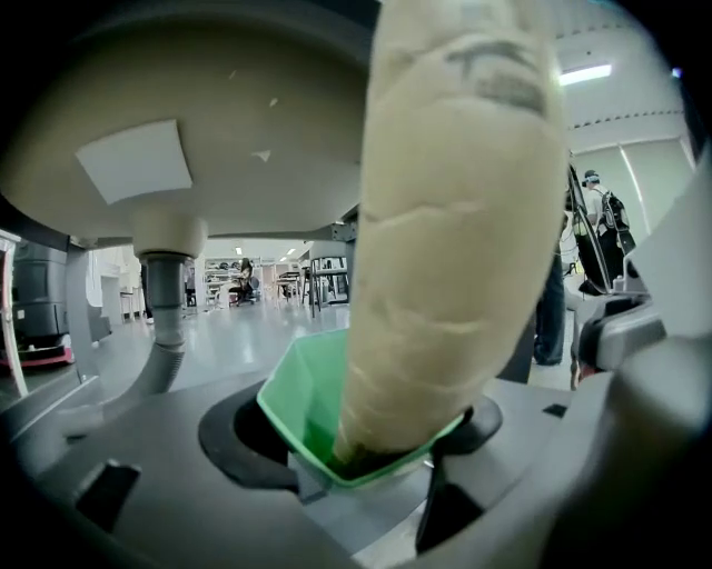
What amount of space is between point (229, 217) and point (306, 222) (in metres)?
0.10

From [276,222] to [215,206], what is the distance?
78mm

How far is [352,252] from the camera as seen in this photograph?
1.464 ft

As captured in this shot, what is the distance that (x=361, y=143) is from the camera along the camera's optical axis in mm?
112

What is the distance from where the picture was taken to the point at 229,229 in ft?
0.55

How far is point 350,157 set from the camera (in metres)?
0.12

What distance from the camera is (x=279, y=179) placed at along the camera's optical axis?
4.77 inches

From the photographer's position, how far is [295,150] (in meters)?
0.10

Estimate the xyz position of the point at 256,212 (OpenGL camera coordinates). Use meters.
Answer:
(-0.106, 0.076, -0.155)

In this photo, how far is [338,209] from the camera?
20.6cm

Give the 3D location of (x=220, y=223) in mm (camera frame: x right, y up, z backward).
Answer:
(-148, 66, -148)

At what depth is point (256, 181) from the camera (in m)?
0.11
